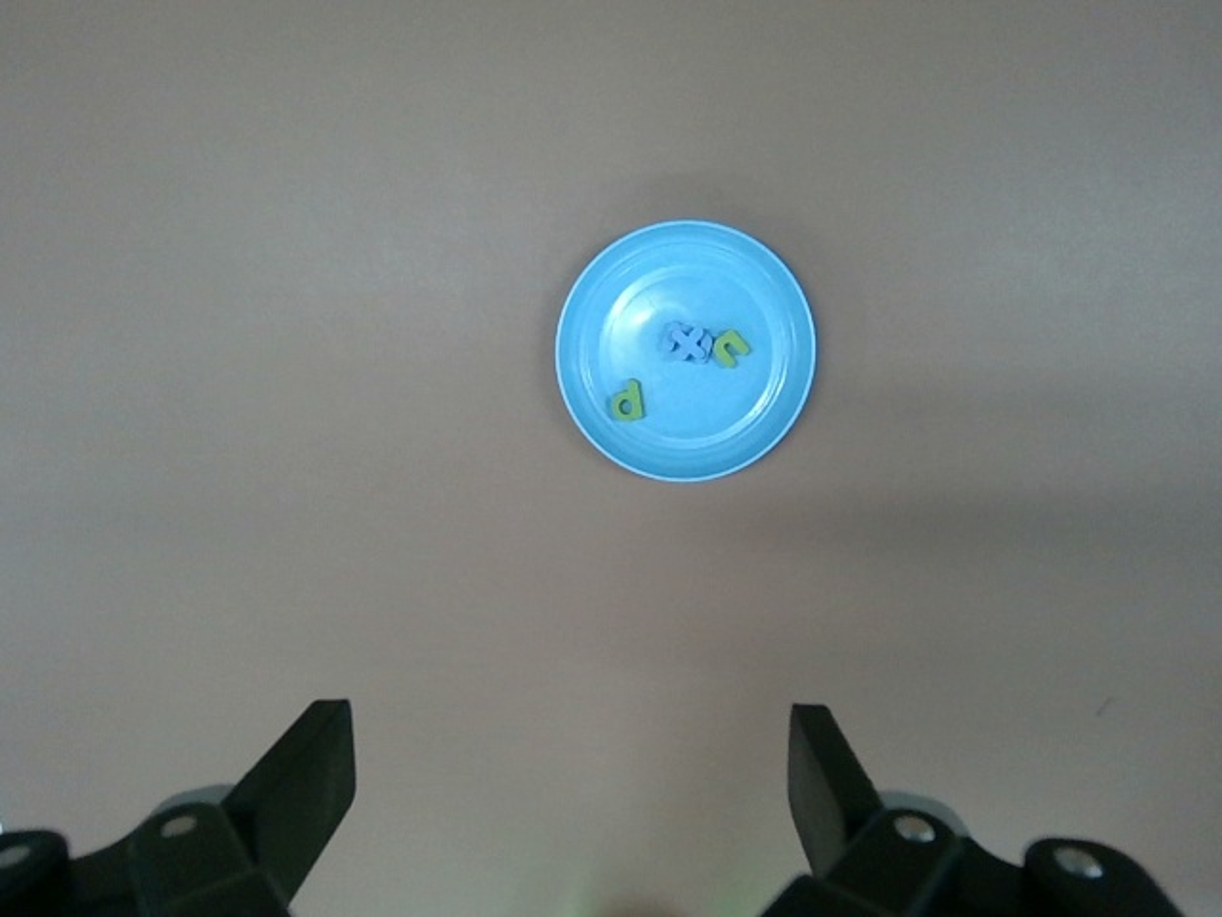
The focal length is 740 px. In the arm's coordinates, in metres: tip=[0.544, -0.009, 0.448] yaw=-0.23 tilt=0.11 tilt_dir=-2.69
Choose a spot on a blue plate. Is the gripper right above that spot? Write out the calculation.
Blue plate: at (661, 432)
Where the gripper would land: (652, 457)
Gap right in the picture ≈ 0.008 m
Gap up in the picture ≈ 0.019 m
Picture right, in the arm's axes = (cos(yaw), sin(yaw)) = (cos(-0.23), sin(-0.23)) = (0.974, -0.228)
Picture up, in the arm's axes = (-sin(yaw), cos(yaw)) = (0.228, 0.974)
Move = gap right * picture right + gap up * picture up = 0.008 * (0.974, -0.228) + 0.019 * (0.228, 0.974) = (0.012, 0.017) m
Target = tip + move = (0.544, -0.009) + (0.012, 0.017) = (0.556, 0.008) m
Distance to move = sqrt(0.012^2 + 0.017^2) = 0.021 m
Lined up (within 0.02 m)? 0.021 >= 0.02, so no
